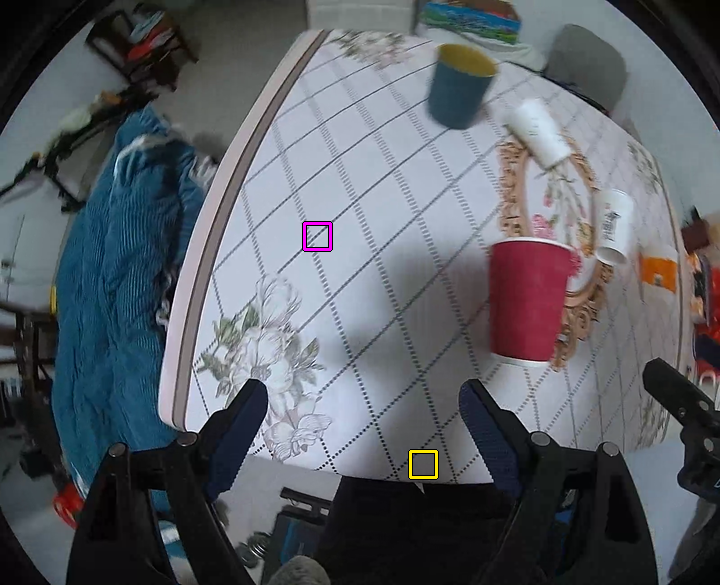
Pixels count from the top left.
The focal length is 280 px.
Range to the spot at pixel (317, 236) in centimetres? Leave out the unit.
28.0
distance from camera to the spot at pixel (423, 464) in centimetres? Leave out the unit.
25.5
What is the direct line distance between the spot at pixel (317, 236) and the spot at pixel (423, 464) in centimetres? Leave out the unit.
26.7
